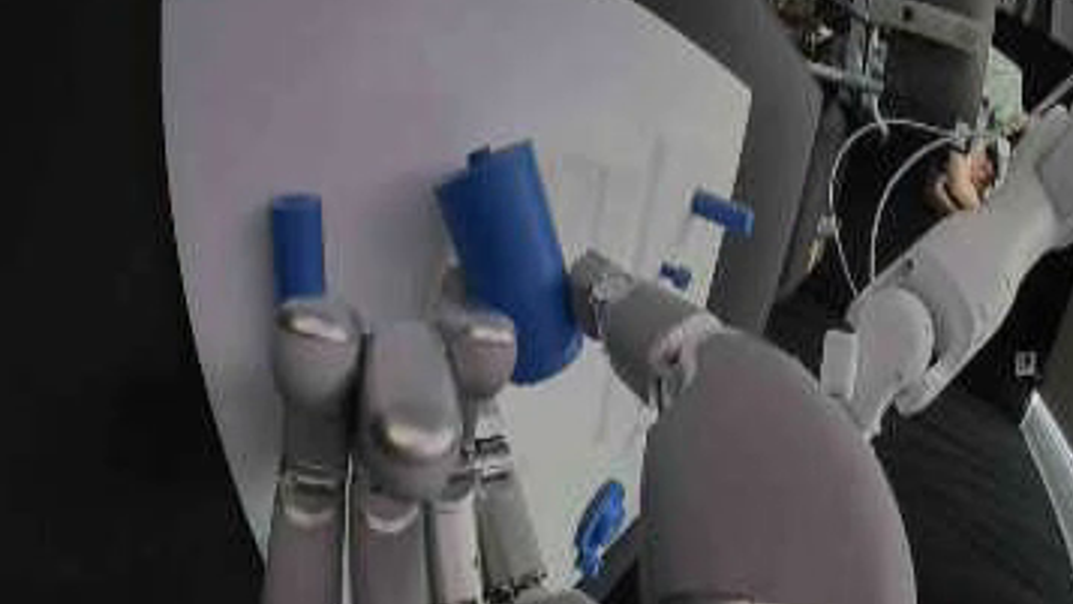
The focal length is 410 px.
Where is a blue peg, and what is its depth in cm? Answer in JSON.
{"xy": [512, 259], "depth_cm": 12.5}
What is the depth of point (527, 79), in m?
0.143
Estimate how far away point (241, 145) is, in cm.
8.3
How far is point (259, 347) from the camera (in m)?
0.104
